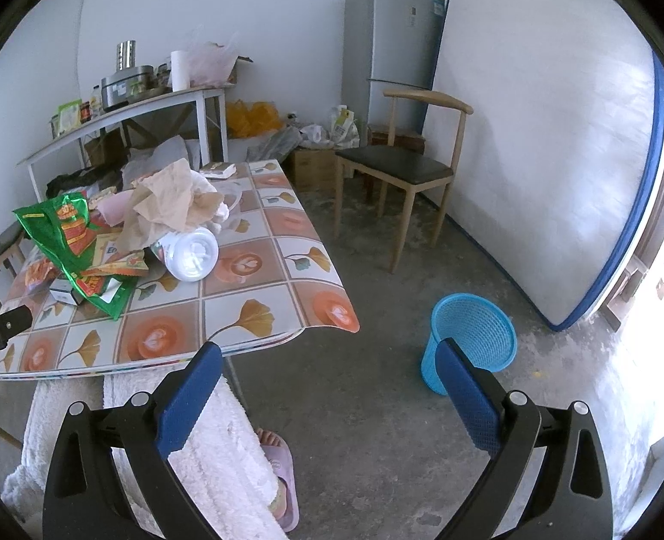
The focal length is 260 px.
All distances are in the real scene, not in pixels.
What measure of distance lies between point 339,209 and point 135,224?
985mm

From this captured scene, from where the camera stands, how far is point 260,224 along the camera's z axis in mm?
393

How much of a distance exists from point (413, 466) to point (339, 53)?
2.672 m

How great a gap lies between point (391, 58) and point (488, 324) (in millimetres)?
1750

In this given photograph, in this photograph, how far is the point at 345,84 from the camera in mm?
1845

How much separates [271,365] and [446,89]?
178.2 centimetres

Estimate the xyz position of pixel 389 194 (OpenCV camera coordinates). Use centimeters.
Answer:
(38.9, -51.2, 170.8)

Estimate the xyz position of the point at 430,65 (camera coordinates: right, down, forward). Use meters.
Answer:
(0.728, -1.496, 1.405)

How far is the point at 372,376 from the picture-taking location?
71.9 centimetres

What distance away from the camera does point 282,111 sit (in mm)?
1981

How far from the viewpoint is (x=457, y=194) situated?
4.533 feet

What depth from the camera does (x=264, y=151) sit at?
1.474 meters

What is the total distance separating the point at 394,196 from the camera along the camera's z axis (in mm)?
1675

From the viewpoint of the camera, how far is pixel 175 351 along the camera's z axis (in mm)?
208

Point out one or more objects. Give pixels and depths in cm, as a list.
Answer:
- blue basket (470, 335): 72.0 cm

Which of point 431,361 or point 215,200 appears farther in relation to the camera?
point 431,361

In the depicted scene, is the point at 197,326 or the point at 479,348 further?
the point at 479,348
